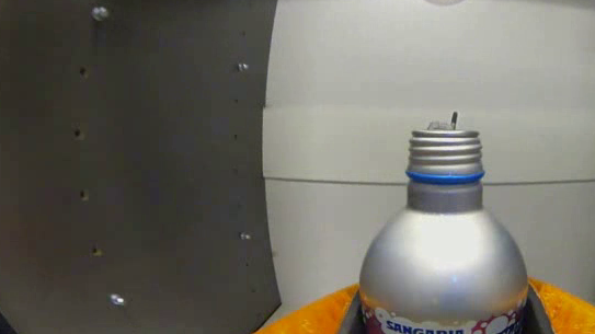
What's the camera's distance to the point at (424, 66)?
28.3 centimeters from the camera.

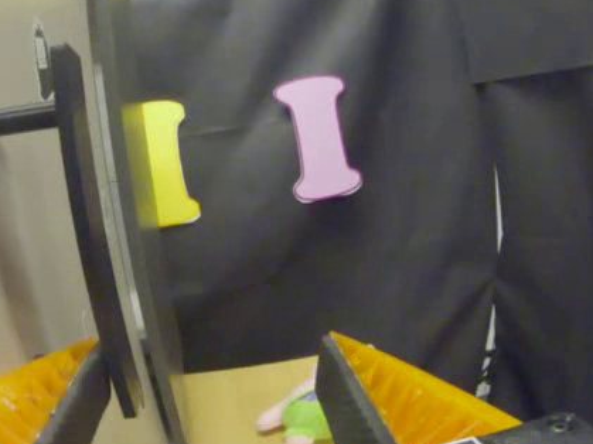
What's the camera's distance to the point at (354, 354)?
13.8 centimeters from the camera.

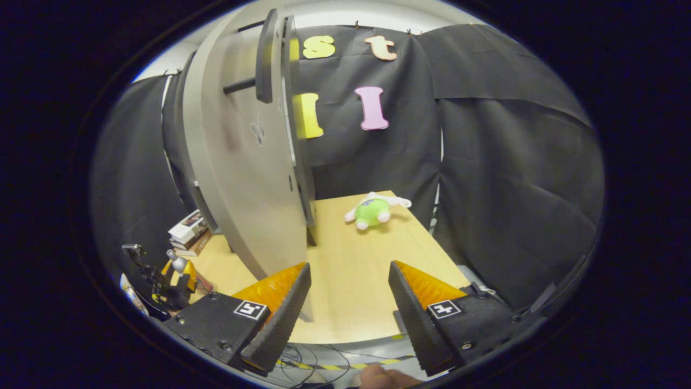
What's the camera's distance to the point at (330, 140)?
68.5 centimeters from the camera.

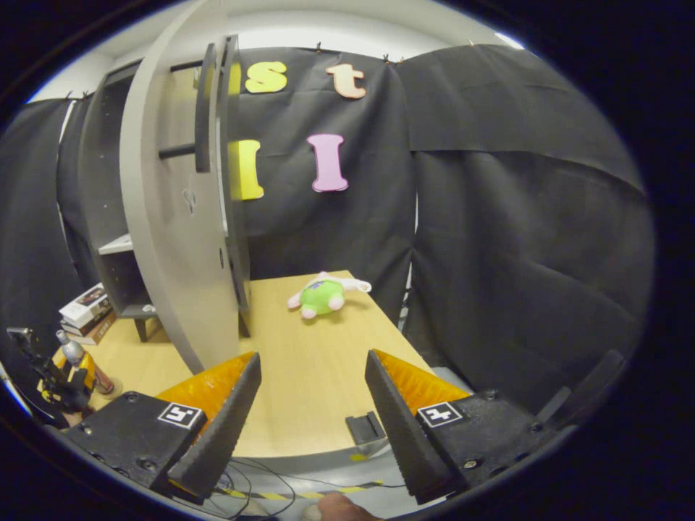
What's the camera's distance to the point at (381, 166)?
81.4 centimeters from the camera.

